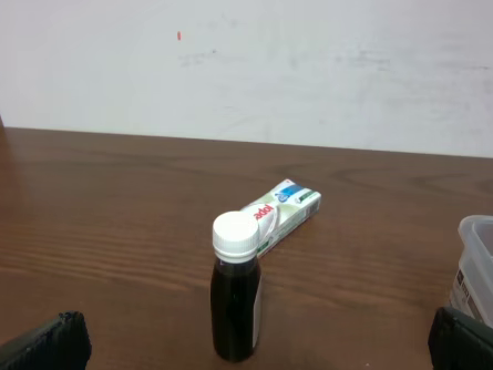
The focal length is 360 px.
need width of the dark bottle Roughly 1.4in.
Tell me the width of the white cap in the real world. Roughly 1.1in.
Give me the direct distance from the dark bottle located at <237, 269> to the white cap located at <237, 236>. Roughly 0.9in.
